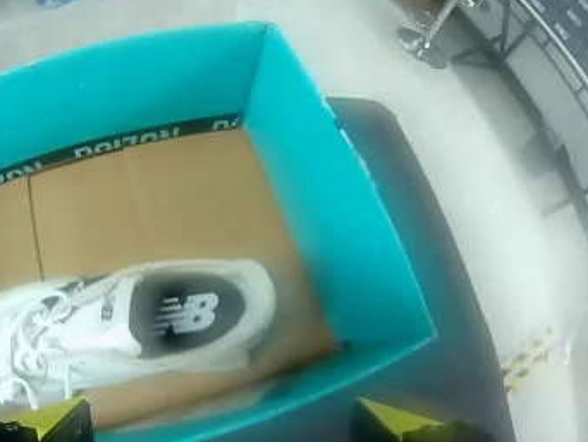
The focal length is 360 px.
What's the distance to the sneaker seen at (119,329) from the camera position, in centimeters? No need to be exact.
19 centimeters
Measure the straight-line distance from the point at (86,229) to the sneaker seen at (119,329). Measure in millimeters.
178 millimeters
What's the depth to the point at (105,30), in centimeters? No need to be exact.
145 centimeters
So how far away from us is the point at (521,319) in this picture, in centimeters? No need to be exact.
149 centimeters
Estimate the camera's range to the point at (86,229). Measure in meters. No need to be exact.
0.32 meters
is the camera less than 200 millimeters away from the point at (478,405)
no
